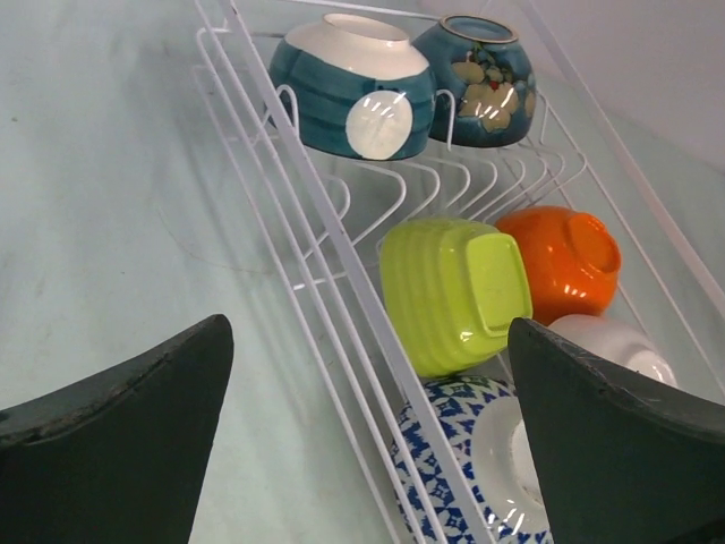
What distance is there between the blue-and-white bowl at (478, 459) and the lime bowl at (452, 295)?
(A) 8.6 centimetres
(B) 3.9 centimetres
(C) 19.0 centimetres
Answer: (A) 8.6 centimetres
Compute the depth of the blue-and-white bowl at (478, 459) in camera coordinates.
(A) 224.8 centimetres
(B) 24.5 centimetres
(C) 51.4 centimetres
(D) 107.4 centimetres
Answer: (B) 24.5 centimetres
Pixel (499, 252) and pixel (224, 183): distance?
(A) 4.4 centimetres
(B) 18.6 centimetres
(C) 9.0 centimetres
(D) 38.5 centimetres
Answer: (B) 18.6 centimetres
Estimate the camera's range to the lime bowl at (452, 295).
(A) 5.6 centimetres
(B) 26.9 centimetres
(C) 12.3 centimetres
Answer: (B) 26.9 centimetres
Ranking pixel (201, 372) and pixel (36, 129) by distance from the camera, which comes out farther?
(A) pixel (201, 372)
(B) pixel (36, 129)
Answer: (B) pixel (36, 129)
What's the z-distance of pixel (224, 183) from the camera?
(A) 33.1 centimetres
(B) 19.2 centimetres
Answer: (A) 33.1 centimetres
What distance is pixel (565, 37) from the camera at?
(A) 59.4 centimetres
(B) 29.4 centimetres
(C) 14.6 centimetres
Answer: (A) 59.4 centimetres
